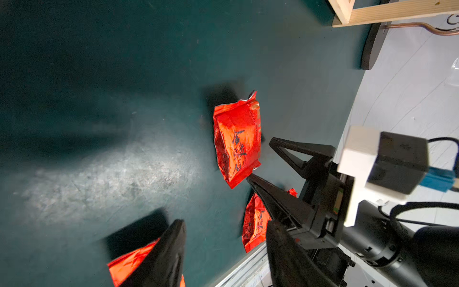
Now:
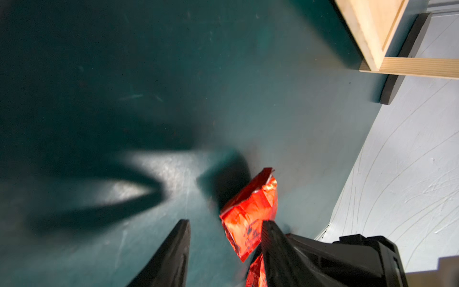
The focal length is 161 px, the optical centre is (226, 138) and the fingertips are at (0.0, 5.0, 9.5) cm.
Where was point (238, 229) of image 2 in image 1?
[228, 132]
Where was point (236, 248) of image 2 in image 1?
[226, 159]
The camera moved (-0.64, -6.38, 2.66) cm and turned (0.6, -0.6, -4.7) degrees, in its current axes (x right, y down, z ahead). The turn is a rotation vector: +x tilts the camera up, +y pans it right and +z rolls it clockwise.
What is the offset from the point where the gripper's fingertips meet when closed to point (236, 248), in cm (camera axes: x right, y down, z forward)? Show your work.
Match in image 1: (226, 159)
Lens distortion: small
Corrected for the turn = (226, 159) rotated by (-0.6, 0.6, 4.7) degrees = (226, 161)
Parallax in y = 161 - 248 = -87 px
Pixels from centre = 161 - 138 = 23 px
Depth = (focal length * move down - pixels from centre * move ahead) / parallax = (161 * (-6.38) - 23 * 2.66) / (-87) = (-1027.18 - 61.18) / (-87) = -1088.36 / (-87) = 12.5 cm
Right of the camera ≈ 0.8 cm
Down from the camera ≈ 8.0 cm
From the fingertips = (right, down, depth) - fingertips = (0.8, 8.0, 12.5) - (0.0, 5.0, 9.5) = (0.8, 3.0, 3.0) cm
Would the fingertips close on that exact spot? no
